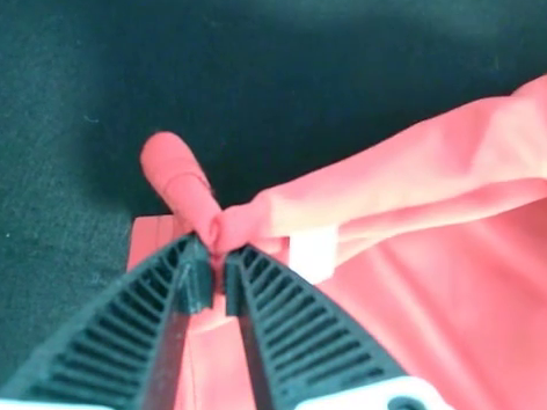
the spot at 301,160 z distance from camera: 20.3 centimeters
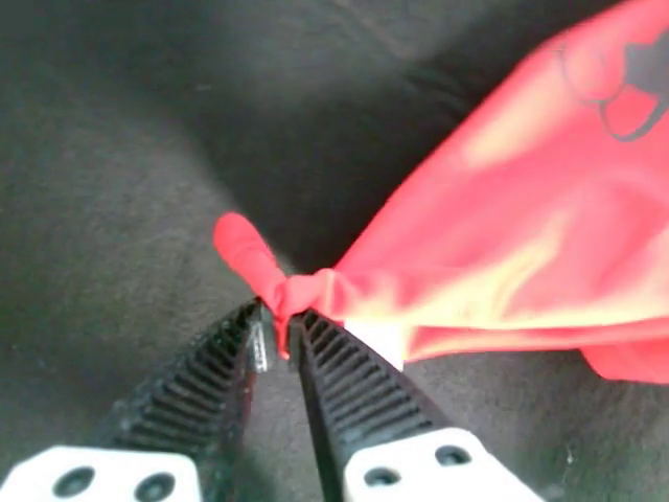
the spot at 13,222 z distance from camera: 17.3 centimeters
